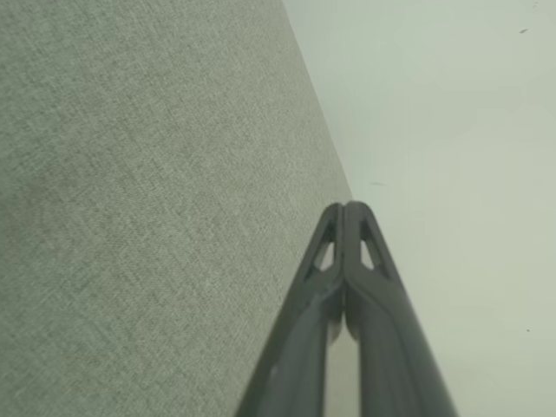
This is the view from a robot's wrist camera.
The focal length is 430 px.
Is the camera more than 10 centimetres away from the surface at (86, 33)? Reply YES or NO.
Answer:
YES
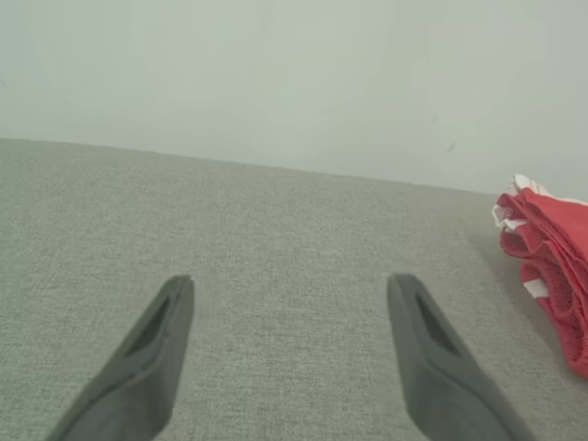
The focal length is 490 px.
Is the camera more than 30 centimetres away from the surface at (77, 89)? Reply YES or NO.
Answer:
YES
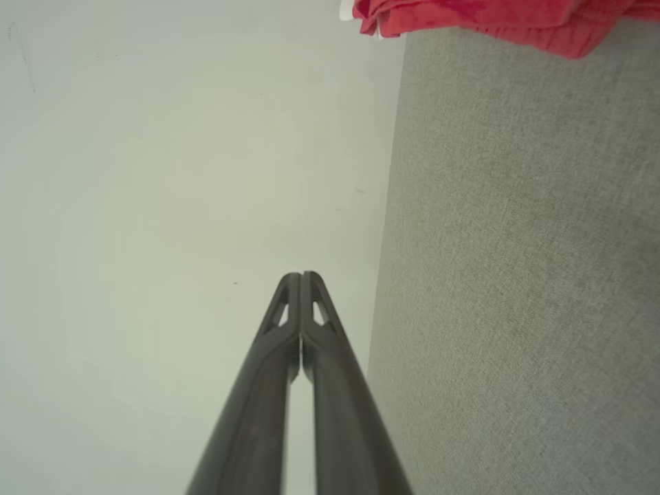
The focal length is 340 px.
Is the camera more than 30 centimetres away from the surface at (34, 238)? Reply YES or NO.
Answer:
YES
